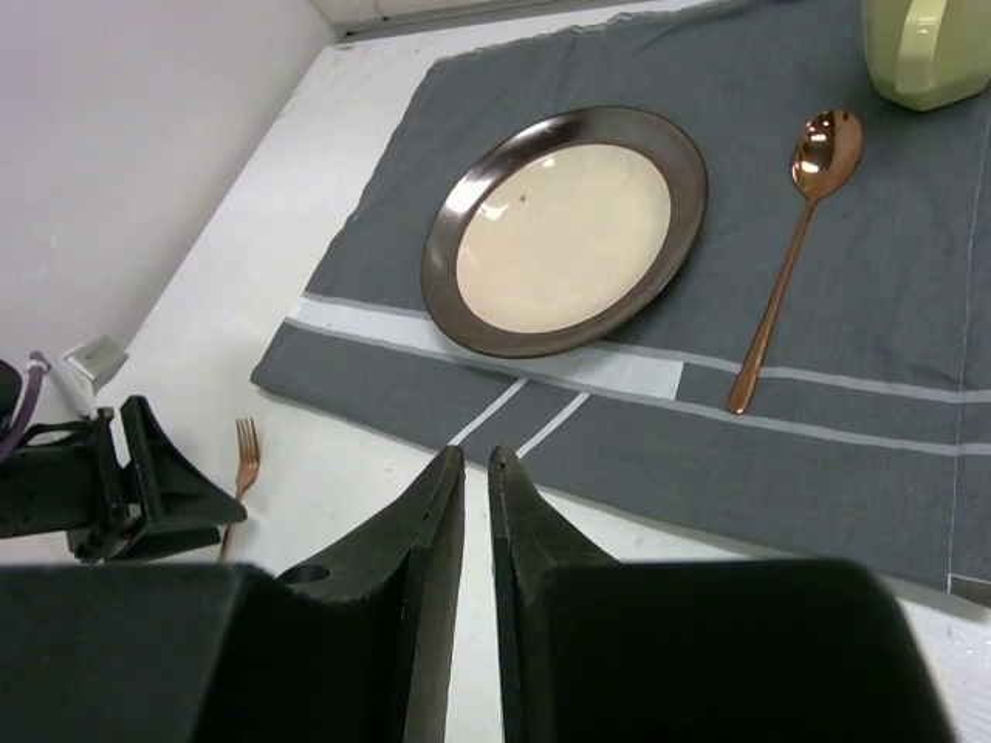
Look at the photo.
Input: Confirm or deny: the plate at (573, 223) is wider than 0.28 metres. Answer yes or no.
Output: No.
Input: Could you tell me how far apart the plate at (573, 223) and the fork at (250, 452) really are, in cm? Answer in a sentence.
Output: In the real scene, the plate at (573, 223) and the fork at (250, 452) are separated by 33.7 centimetres, point to point.
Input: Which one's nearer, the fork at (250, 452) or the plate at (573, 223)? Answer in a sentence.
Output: From the camera's viewpoint, the closer of the fork at (250, 452) and the plate at (573, 223) is the plate.
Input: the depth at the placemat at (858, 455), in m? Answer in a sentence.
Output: The placemat at (858, 455) sits 0.308 metres from the camera.
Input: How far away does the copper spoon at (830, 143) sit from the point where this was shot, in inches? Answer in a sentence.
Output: Looking through the camera, the copper spoon at (830, 143) is about 14.9 inches away.
